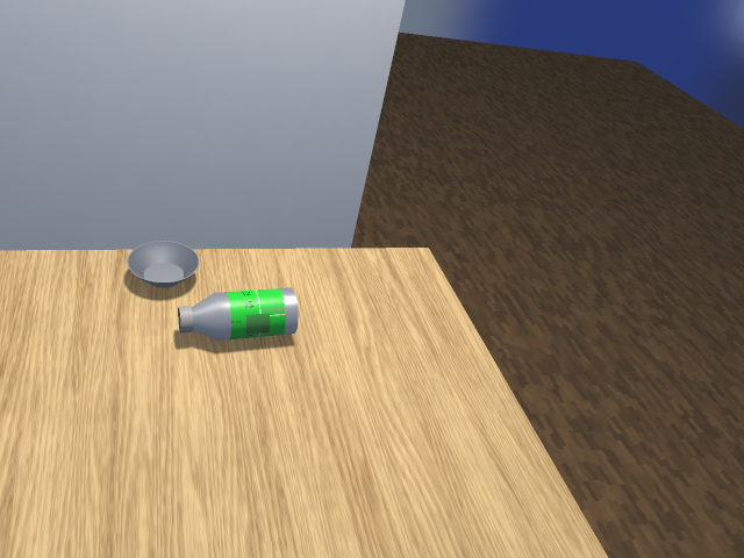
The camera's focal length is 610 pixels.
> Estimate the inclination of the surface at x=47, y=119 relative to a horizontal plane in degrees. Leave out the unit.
90
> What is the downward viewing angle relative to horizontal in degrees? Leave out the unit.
37
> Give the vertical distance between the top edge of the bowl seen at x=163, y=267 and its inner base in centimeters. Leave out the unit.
2.1
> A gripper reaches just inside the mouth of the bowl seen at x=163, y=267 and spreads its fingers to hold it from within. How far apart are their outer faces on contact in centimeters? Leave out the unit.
8.2
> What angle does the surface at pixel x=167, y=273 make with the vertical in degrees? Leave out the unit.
90
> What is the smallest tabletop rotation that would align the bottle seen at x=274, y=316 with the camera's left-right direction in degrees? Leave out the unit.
20
